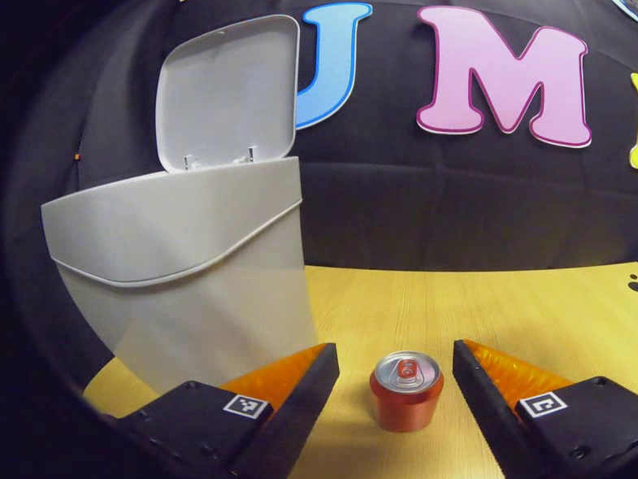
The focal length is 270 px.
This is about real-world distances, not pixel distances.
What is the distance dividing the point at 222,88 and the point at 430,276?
537 mm

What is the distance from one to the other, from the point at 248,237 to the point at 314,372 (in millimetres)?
97

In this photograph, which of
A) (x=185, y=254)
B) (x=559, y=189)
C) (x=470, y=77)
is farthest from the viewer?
(x=559, y=189)

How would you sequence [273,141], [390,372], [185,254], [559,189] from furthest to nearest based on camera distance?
[559,189] → [273,141] → [390,372] → [185,254]

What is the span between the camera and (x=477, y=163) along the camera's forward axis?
1.242 ft

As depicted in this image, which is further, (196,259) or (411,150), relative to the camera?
(411,150)

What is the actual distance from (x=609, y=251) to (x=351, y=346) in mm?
695

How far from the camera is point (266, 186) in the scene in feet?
0.590

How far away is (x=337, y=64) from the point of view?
0.368 m

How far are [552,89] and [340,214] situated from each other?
1.666 feet

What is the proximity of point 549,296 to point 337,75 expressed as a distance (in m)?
0.639

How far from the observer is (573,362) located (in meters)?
0.198

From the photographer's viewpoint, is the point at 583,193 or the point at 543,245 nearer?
the point at 583,193

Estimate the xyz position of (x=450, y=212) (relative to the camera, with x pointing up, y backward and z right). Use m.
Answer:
(0.058, -0.449, 0.250)

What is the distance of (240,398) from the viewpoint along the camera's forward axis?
0.255ft

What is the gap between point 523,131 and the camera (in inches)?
12.23

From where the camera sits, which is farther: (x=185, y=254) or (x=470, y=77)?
(x=470, y=77)

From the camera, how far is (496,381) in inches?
2.90

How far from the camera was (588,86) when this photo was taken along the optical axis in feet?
0.647

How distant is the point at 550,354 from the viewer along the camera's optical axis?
234 millimetres

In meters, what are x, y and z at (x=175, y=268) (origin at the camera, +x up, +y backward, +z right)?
(-0.015, -0.107, -0.068)

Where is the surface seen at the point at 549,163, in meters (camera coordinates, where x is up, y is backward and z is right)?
(0.162, -0.320, 0.413)

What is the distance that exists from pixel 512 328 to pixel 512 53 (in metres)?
0.560
